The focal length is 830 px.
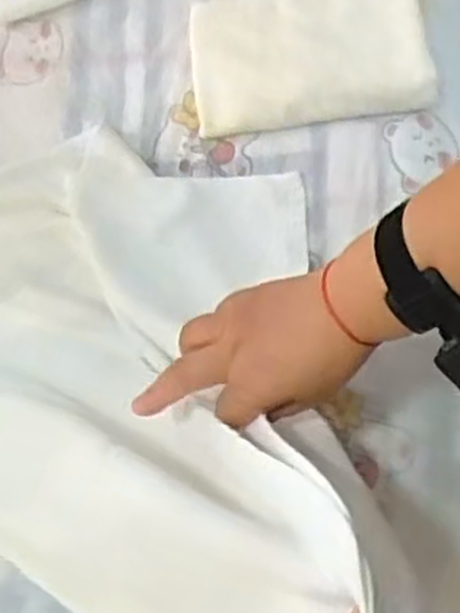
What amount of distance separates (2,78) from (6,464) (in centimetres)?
41.6

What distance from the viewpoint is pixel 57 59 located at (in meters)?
0.921

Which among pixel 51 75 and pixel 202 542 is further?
pixel 51 75

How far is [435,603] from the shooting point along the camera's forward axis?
73.1 cm

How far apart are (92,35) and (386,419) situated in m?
0.530

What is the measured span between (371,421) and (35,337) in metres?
0.324

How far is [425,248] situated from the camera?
40.3 centimetres

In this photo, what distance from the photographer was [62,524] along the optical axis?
76.8cm

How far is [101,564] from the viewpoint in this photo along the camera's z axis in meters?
0.761

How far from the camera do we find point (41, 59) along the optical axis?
36.19 inches

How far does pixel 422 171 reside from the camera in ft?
2.669

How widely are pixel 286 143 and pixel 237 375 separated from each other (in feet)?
1.287

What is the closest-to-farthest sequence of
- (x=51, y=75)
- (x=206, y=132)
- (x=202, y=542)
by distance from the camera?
(x=202, y=542), (x=206, y=132), (x=51, y=75)

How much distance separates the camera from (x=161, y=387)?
1.729ft

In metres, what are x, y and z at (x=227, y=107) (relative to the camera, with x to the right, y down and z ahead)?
(-0.003, -0.203, 0.829)

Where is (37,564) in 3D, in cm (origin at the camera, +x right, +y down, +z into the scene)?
(-16.4, 21.9, 78.1)

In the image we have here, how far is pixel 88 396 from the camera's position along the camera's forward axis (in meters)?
0.769

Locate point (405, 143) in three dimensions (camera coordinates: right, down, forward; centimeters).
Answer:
(17.7, -16.3, 80.9)

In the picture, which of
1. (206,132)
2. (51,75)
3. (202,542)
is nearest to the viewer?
(202,542)

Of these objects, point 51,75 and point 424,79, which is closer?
point 424,79

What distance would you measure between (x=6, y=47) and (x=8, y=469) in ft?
1.480

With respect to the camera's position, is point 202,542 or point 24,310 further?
point 24,310

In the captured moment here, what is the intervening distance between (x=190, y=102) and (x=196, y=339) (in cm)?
38.9
